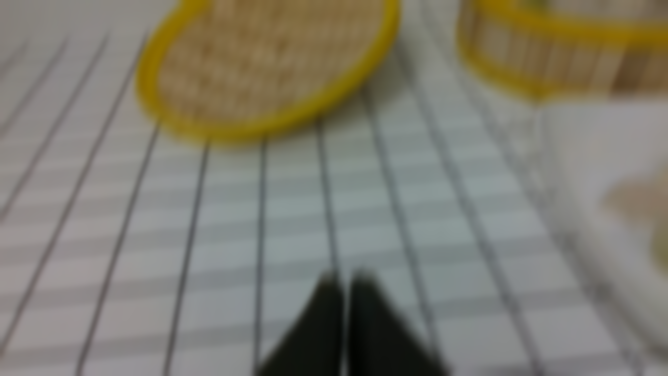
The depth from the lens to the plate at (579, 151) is 351 millimeters.
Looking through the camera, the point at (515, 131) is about 388 millimeters away.
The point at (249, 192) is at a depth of 339 millimeters.
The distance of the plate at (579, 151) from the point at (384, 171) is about 144 millimeters.
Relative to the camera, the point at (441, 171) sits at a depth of 352 millimeters.
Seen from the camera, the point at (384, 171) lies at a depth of 353 millimeters.
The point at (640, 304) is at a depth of 248 millimeters.
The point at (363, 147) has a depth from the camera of 376 millimeters.
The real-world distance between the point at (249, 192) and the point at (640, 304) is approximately 247 millimeters.
